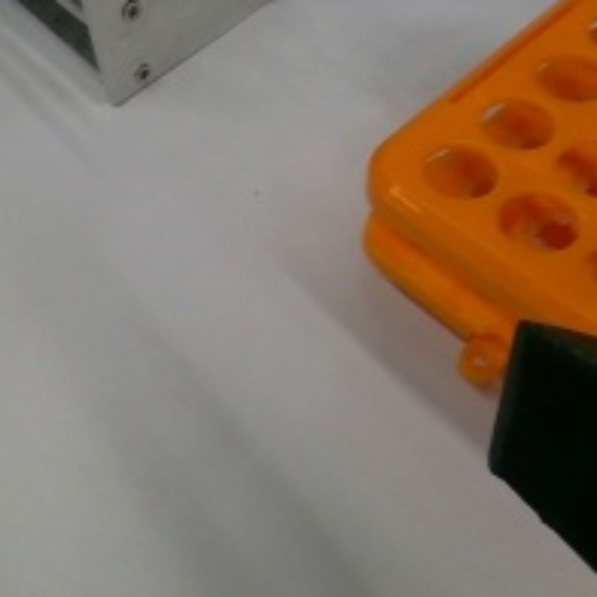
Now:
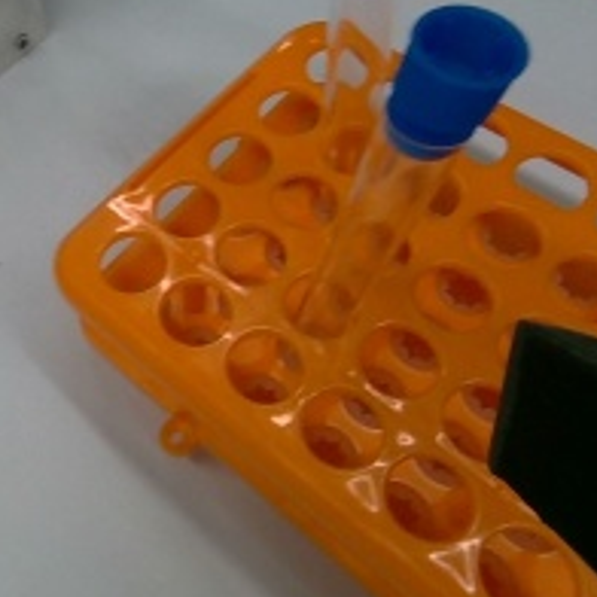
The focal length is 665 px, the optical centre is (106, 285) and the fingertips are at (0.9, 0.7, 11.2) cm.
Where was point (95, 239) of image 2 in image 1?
[414, 148]
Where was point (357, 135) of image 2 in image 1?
out of view
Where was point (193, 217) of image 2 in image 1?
[524, 132]
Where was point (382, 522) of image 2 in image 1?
out of view
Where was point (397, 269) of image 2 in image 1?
out of view
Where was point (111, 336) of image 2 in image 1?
[423, 250]
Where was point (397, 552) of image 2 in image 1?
out of view
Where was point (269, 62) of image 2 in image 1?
out of view
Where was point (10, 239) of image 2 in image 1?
[268, 170]
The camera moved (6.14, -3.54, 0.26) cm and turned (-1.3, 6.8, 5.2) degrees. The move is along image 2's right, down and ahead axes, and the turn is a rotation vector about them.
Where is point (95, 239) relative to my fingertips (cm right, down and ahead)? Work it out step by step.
Match in image 1: (414, 148)
Lens distortion: small
Without the rotation = (414, 148) rotated by (1.3, -6.8, -5.2) degrees = (311, 116)
Shift in x = 311 - 95 = 216 px
Pixels from centre = 311 - 106 = 205 px
Depth = (focal length * move right - pixels from centre * move ahead) / shift = (665 * 6.14 - 205 * 0.26) / 216 = (4083.1 - 53.3) / 216 = 4029.8 / 216 = 18.7 cm
Right of the camera = (x - centre x) * depth / focal length = (95 - 106) * 18.7 / 665 = -0.3 cm
Down from the camera = (y - centre y) * depth / focal length = (239 - 285) * 18.7 / 665 = -1.3 cm
From the fingertips = (right, down, depth) - fingertips = (-0.3, -1.3, 18.7) - (0.9, 0.7, 11.2) = (-1.2, -2.0, 7.5) cm
Would closing now pinch that exact spot? no
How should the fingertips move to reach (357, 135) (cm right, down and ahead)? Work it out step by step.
Match in image 1: out of view, so can't triangulate
Depth by eye ≈ 18.8 cm
Right of the camera = (x - centre x) * depth / focal length = (357 - 106) * 18.8 / 665 = 7.1 cm
Down from the camera = (y - centre y) * depth / focal length = (135 - 285) * 18.8 / 665 = -4.2 cm
From the fingertips = (right, down, depth) - fingertips = (7.1, -4.2, 18.8) - (0.9, 0.7, 11.2) = (6.2, -4.9, 7.6) cm
Would closing now pinch that exact spot? no
